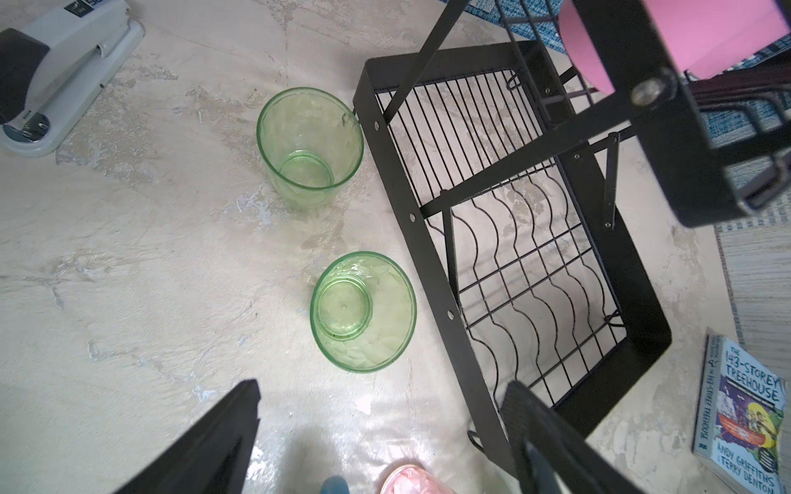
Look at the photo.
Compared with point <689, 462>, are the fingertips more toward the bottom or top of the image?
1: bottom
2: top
2
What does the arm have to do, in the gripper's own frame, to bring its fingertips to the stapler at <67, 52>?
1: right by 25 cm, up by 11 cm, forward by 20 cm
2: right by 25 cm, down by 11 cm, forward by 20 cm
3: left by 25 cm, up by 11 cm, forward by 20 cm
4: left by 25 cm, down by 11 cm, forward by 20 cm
3
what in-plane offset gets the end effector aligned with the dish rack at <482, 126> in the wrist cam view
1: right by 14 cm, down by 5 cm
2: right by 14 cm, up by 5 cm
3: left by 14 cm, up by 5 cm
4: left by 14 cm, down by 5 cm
2
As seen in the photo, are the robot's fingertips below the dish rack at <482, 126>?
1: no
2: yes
2
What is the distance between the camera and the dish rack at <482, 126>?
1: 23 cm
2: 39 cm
2
